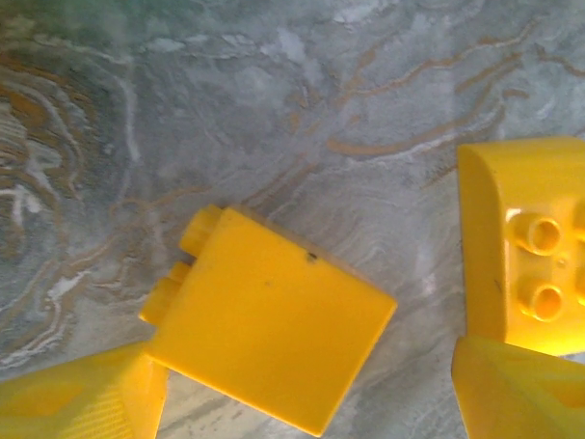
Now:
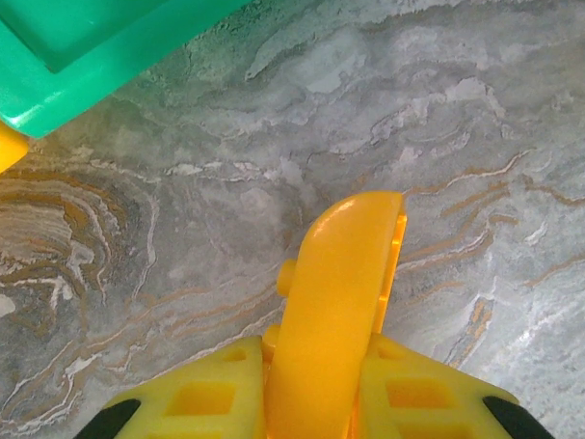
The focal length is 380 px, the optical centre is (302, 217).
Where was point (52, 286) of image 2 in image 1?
[12, 198]
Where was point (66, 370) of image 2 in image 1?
[49, 292]
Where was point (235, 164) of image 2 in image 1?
[224, 37]
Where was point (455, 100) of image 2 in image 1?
out of view
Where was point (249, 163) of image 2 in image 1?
[241, 36]
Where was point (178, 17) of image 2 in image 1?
out of view
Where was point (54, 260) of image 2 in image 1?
[8, 166]
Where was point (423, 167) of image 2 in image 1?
[436, 37]
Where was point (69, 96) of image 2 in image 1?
out of view
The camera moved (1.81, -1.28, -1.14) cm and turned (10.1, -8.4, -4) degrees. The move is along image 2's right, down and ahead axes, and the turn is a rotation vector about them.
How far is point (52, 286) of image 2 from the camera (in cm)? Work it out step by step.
Same point in image 1: (12, 198)
Lens distortion: small
With the camera's turn undone = (12, 198) rotated by (-10.1, 8.4, 4) degrees = (91, 247)
Parallax in x = 91 - 52 = 39 px
Pixels from centre = 91 - 302 = -211 px
Depth = (focal length · move right - pixels from centre · move ahead) / parallax = (380 · 1.81 - (-211) · (-1.14)) / 39 = (687.8 - 240.54) / 39 = 447.26 / 39 = 11.5 cm
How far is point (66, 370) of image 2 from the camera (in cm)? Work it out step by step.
Same point in image 1: (49, 292)
Lens distortion: small
With the camera's turn undone = (49, 292) rotated by (-10.1, 8.4, 4) degrees = (107, 340)
Parallax in x = 107 - 66 = 41 px
Pixels from centre = 107 - 302 = -195 px
Depth = (focal length · move right - pixels from centre · move ahead) / parallax = (380 · 1.81 - (-195) · (-1.14)) / 41 = (687.8 - 222.3) / 41 = 465.5 / 41 = 11.4 cm
